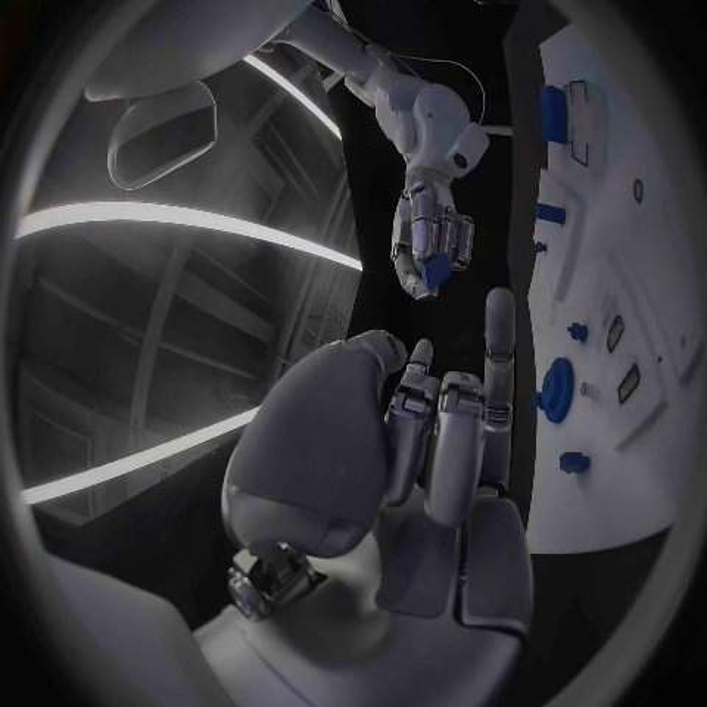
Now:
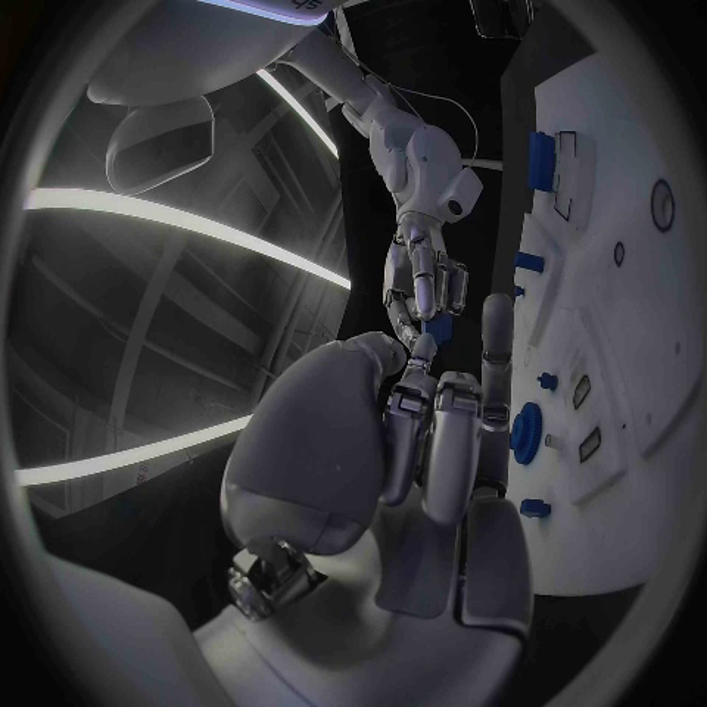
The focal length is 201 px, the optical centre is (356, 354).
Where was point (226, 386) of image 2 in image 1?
[242, 377]
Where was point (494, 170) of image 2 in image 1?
[504, 136]
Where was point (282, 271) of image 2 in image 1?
[291, 259]
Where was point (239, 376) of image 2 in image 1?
[255, 366]
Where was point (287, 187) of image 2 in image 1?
[291, 174]
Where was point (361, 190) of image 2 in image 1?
[367, 167]
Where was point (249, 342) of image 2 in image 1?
[263, 332]
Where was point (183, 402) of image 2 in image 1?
[201, 397]
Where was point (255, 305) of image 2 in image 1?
[267, 295]
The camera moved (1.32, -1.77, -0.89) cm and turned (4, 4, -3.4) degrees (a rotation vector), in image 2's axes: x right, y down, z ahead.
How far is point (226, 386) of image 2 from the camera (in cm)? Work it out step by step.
Same point in image 1: (242, 377)
Lens distortion: too large to triangulate
Estimated depth: about 234.3 cm
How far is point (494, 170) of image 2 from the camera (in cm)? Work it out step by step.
Same point in image 1: (504, 136)
Lens distortion: too large to triangulate
Estimated depth: about 94.1 cm
